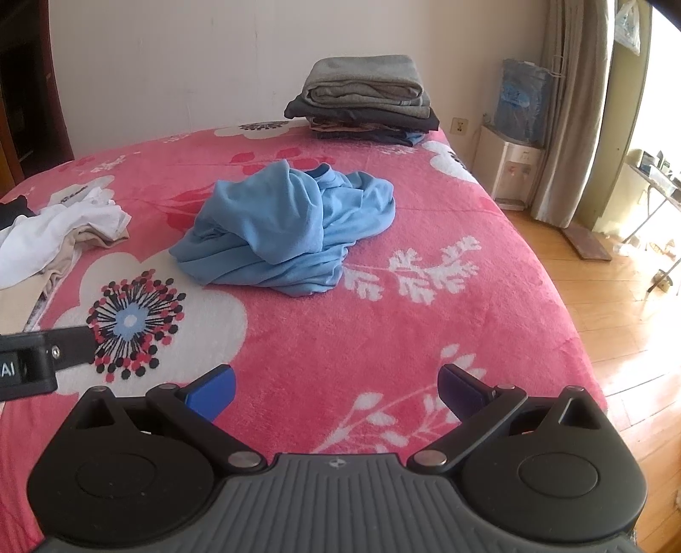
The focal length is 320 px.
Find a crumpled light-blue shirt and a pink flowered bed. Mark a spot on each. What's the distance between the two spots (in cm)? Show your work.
Crumpled light-blue shirt: pixel (285, 229), depth ≈ 27.4 cm
Pink flowered bed: pixel (425, 323), depth ≈ 27.8 cm
Difference across the image ≈ 14.9 cm
Depth difference = 27.8 − 27.4 = 0.4 cm
Straight-line distance = √(difference across the image² + depth difference²) = √(14.9² + 0.4²) = 14.9 cm
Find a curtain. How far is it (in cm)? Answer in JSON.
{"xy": [570, 106], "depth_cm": 94.0}
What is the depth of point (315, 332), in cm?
27.3
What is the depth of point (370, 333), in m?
0.27
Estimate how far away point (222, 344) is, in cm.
26.5
